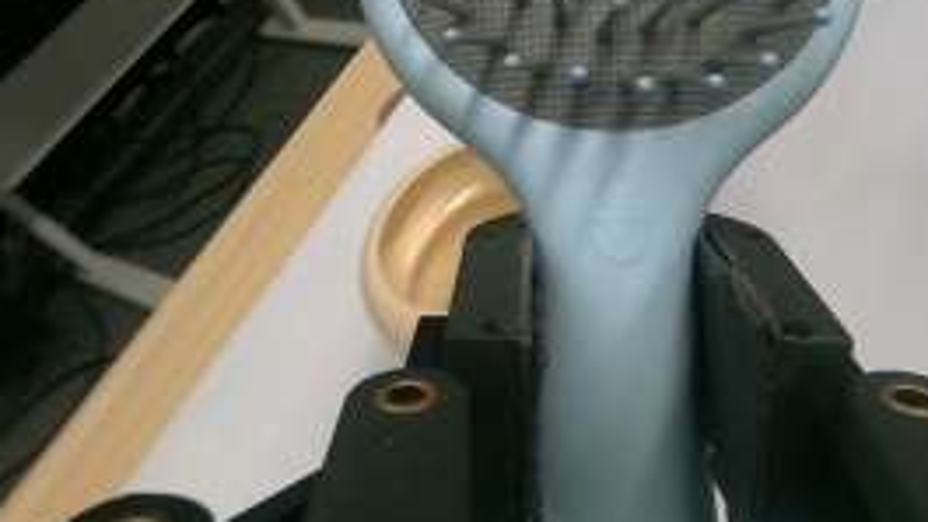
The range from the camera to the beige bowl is 302 millimeters.
